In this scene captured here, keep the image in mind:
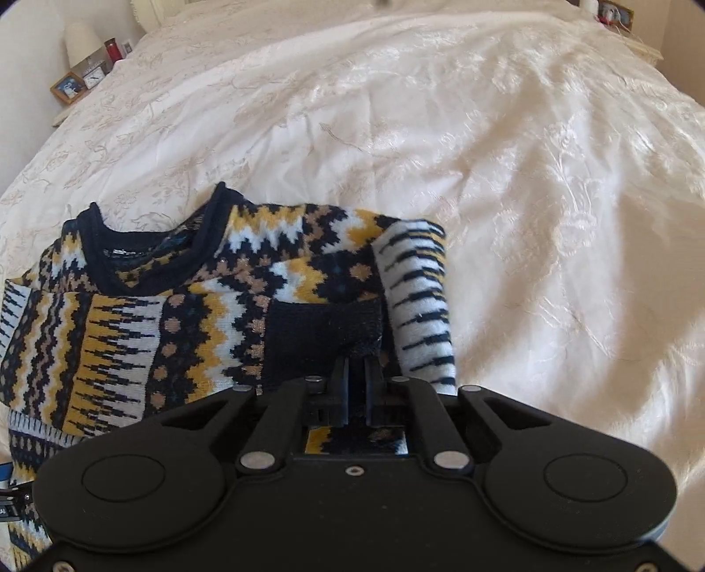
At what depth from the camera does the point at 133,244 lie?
24.8 cm

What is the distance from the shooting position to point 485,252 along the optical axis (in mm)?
201

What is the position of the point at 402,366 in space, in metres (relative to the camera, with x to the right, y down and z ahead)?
(0.023, 0.038, 0.164)

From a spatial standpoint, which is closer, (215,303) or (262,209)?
(215,303)

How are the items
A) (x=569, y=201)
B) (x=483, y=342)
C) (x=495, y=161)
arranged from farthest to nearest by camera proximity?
(x=495, y=161), (x=569, y=201), (x=483, y=342)

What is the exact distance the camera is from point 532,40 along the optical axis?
1.366 ft

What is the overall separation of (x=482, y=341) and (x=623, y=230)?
0.524ft

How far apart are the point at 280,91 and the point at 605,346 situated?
41.8cm

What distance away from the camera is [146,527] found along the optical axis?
0.111 ft

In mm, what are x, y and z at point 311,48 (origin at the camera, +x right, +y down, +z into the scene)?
(-76, -397, 424)

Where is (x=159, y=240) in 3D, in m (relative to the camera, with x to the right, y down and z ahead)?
(-0.172, -0.045, 0.247)

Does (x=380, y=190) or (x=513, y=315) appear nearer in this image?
(x=513, y=315)

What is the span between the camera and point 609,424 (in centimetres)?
13.3

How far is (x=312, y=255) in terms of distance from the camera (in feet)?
0.700

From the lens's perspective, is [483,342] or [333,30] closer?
[483,342]

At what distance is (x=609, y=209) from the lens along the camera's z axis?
0.205 metres

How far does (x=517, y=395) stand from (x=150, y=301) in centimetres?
24.4

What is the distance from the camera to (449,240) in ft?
0.686

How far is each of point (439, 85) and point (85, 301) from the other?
17.05 inches

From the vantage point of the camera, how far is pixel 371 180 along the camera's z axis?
0.780ft

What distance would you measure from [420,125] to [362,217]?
132mm

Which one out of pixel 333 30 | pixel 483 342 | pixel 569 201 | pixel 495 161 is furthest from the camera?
pixel 333 30

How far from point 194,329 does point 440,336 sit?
146 mm
